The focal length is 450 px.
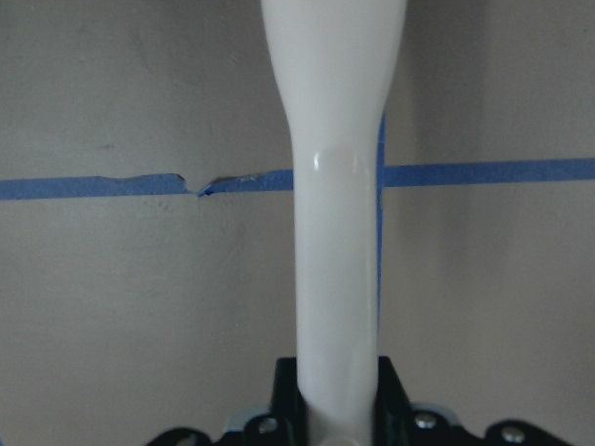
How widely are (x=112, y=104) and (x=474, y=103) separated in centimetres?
14.9

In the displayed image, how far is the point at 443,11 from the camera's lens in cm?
16.8

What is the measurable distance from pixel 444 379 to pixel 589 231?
0.11 meters

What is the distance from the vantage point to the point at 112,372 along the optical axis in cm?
25.9

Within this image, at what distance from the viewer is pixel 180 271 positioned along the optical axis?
226 mm

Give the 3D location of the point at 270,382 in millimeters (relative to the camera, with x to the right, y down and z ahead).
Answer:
(-15, 90, 257)

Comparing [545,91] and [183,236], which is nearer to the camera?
[545,91]

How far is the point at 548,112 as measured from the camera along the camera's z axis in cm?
18.3

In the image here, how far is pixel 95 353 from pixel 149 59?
0.540ft

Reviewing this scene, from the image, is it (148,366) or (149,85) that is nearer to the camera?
(149,85)

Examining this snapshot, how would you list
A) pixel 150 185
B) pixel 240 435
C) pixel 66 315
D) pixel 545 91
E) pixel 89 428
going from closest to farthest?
1. pixel 240 435
2. pixel 545 91
3. pixel 150 185
4. pixel 66 315
5. pixel 89 428

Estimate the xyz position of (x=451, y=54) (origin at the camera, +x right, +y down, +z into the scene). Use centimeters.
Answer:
(5.9, -6.5, 17.4)

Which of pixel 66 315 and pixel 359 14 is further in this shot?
pixel 66 315

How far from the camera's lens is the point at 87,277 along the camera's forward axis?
0.23 m

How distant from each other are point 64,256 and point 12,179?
43 mm

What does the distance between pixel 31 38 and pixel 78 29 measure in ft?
0.07

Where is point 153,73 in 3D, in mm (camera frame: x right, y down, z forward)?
(-58, -61, 183)

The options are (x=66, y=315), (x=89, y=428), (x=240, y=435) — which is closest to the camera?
(x=240, y=435)

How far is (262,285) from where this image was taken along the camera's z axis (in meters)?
0.23

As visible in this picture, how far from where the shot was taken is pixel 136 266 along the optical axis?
22.5cm

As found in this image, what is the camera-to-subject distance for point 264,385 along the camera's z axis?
25.8cm

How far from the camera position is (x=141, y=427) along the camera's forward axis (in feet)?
0.92

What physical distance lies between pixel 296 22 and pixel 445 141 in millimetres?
98
